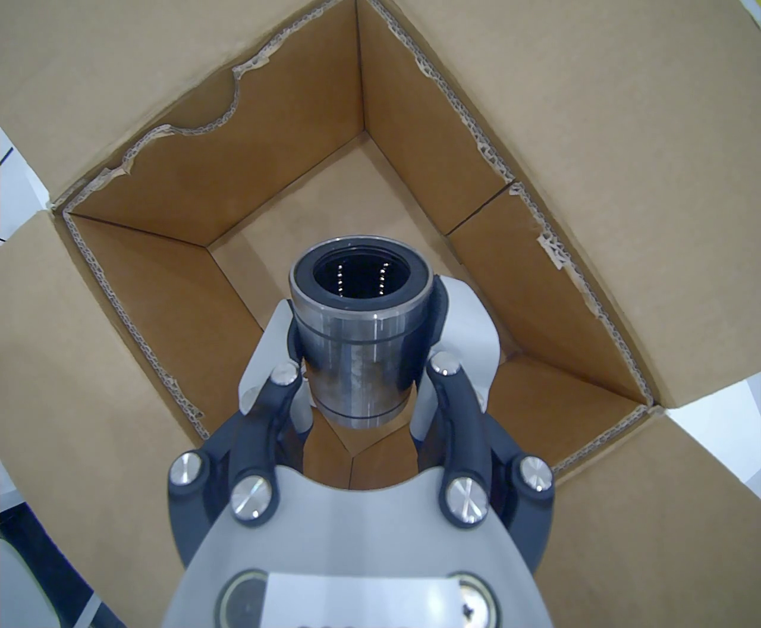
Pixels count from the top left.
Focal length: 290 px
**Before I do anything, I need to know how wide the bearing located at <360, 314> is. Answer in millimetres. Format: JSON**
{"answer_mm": 45}

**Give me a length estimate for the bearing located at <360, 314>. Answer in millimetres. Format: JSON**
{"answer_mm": 80}

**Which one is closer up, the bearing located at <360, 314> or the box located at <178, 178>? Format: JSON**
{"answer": "bearing"}

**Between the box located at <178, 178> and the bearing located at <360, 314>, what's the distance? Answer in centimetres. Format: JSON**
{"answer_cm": 20.0}

